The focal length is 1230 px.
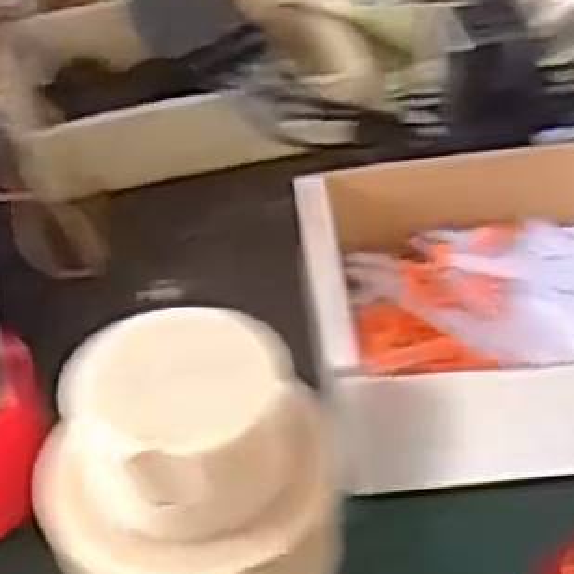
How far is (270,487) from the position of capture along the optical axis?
0.467 meters

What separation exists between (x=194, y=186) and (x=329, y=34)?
6.32 inches

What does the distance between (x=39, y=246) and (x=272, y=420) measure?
1.009ft

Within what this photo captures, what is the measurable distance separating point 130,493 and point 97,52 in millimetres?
512

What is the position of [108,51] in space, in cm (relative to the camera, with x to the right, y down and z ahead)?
(-13.3, -17.6, 90.6)

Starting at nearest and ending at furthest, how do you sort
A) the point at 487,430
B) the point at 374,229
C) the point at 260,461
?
the point at 260,461
the point at 487,430
the point at 374,229

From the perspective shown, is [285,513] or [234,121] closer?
[285,513]

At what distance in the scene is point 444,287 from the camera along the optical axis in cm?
67.9

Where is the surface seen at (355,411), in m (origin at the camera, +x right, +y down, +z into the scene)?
(0.032, 0.057, 0.579)

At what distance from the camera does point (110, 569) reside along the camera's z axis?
47.6cm

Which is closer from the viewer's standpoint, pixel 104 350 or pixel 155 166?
pixel 104 350

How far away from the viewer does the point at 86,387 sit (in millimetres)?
476

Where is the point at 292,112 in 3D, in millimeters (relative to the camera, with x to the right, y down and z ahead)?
(4, -115, 804)

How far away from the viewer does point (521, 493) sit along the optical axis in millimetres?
592

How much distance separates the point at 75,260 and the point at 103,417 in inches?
11.50

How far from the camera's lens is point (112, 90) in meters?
0.981

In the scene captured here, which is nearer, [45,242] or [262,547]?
[262,547]

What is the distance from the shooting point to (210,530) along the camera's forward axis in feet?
1.493

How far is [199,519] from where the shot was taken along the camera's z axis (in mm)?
454

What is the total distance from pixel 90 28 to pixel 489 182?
0.341 m

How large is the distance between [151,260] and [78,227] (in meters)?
0.055

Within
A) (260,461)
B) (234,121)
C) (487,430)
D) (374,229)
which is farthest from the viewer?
(234,121)

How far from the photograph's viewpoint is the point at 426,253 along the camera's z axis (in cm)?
69.9
